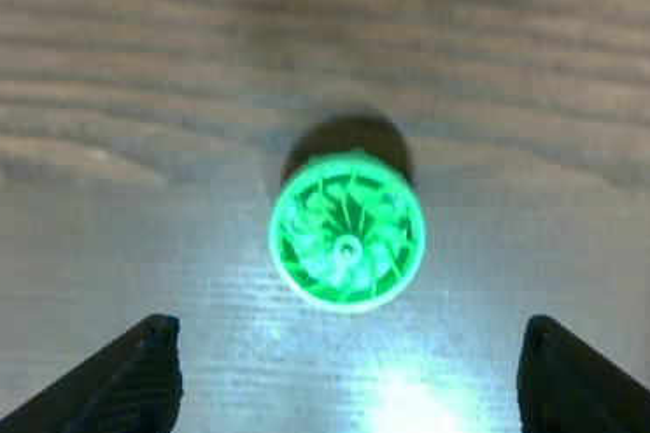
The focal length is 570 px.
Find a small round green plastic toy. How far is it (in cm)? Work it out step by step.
Pixel: (346, 221)
Endpoints: (347, 153), (347, 312)
Apparent size = 312 - 153 = 159 px
Actual size: about 5.3 cm
Depth = focal length * actual size / apparent size = 570 * 5.3 / 159 = 19.0 cm
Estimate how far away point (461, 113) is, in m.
0.202
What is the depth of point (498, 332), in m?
0.214
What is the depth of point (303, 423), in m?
0.219
